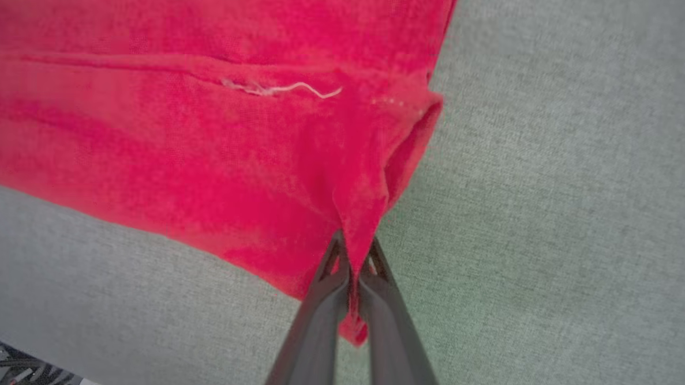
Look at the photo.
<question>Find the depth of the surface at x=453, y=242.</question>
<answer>12.3 cm</answer>
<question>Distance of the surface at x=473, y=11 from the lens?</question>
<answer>12.1 cm</answer>
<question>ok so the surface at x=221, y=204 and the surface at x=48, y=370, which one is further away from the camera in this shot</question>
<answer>the surface at x=48, y=370</answer>
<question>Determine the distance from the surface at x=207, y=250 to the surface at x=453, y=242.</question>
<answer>11.1 cm</answer>
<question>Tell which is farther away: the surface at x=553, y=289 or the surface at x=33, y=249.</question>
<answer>the surface at x=33, y=249</answer>
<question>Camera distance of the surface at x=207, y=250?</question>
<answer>13.0 cm</answer>
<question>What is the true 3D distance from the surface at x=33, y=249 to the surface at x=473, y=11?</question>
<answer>24.3 cm</answer>
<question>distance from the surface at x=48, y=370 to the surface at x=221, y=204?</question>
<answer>15.0 cm</answer>
